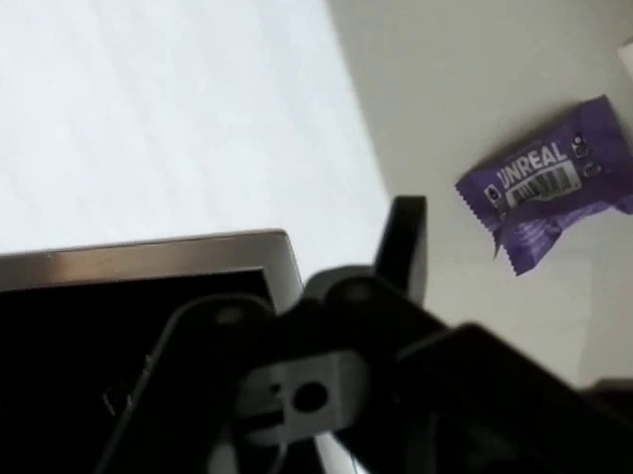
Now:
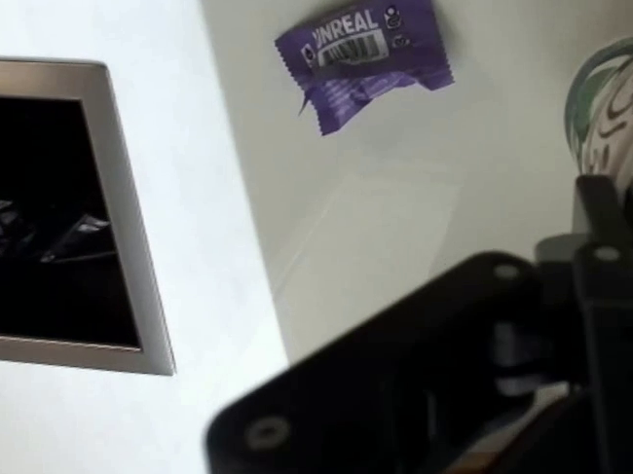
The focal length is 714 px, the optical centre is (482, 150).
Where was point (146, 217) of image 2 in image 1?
hidden
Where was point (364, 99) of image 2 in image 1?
[557, 232]
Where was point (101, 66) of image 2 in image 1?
[280, 233]
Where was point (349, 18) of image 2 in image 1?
[535, 153]
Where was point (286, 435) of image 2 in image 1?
on the gripper
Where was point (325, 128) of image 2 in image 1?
[519, 268]
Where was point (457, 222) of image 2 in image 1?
out of view
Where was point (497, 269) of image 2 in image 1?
on the gripper
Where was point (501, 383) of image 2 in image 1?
on the gripper
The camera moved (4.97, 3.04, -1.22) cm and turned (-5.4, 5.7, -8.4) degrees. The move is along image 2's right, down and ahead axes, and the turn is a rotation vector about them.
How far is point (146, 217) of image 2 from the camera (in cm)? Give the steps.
Match in image 1: hidden, so can't triangulate
Estimated depth ≈ 36.9 cm
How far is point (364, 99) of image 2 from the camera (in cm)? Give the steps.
Match in image 1: (557, 232)
Lens distortion: small
Without the rotation = (557, 232) rotated by (5.4, -5.7, 8.4) degrees = (478, 169)
Shift in x = 478 - 364 = 114 px
Pixels from centre = 478 - 482 = -4 px
Depth = (focal length · move right - pixels from centre · move ahead) / shift = (714 · 4.97 - (-4) · (-1.22)) / 114 = (3548.58 - 4.88) / 114 = 3543.7 / 114 = 31.1 cm
